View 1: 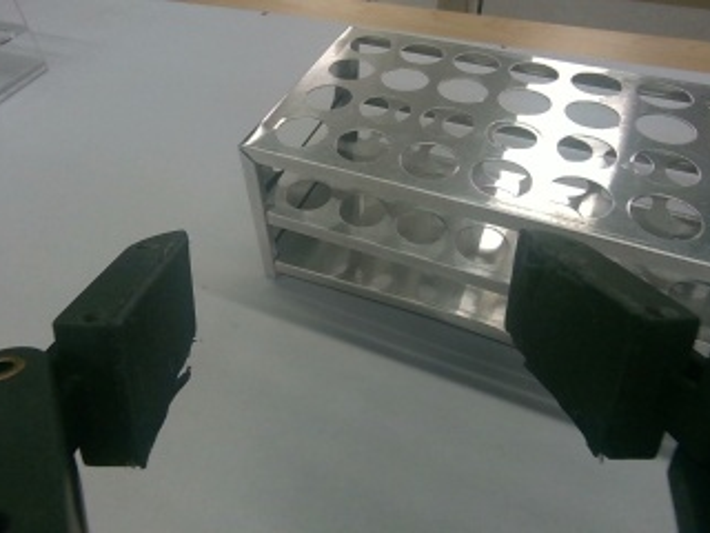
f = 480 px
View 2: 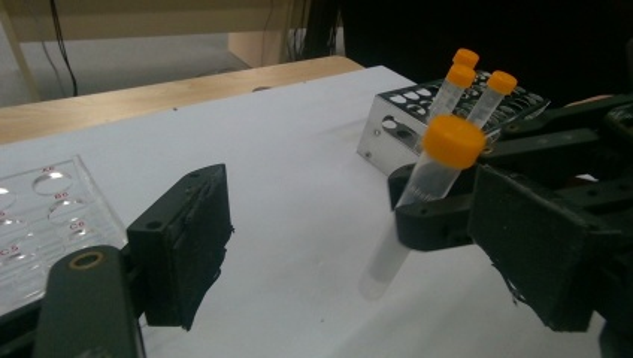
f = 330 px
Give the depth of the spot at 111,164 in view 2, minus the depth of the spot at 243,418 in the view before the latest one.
10.7 centimetres
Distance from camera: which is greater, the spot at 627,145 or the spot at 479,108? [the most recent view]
the spot at 479,108
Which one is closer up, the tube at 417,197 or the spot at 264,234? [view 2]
the tube at 417,197
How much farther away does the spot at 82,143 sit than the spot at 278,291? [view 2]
7.3 centimetres
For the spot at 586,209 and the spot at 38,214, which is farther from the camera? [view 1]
the spot at 38,214
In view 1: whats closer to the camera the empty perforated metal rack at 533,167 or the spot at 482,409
the empty perforated metal rack at 533,167
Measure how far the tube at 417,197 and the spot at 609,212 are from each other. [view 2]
6.5 centimetres
